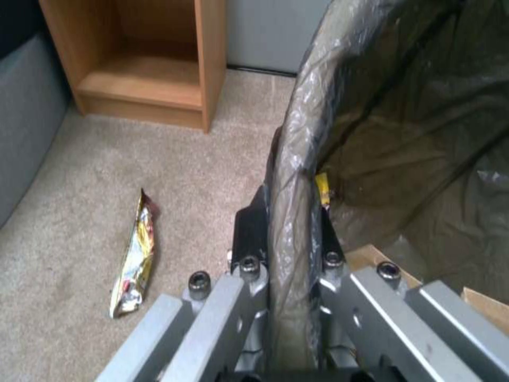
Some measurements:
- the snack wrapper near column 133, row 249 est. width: 6.0 centimeters
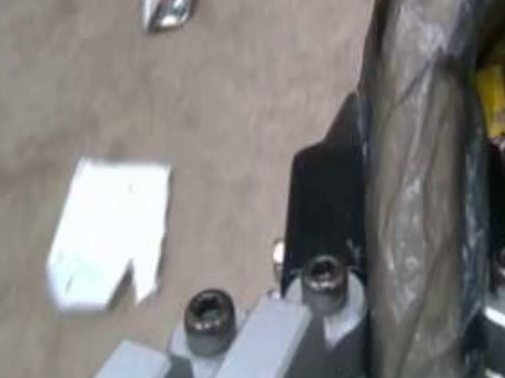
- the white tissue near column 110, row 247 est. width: 10.4 centimeters
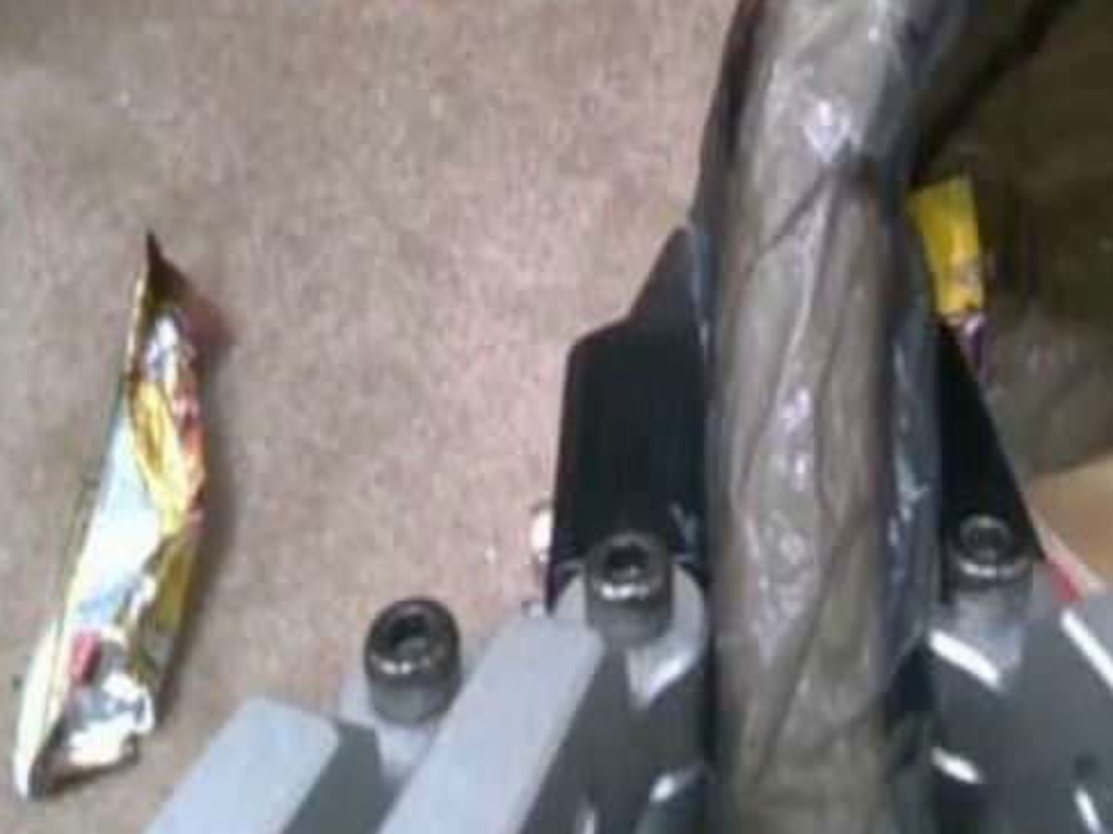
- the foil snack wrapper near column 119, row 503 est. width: 6.2 centimeters
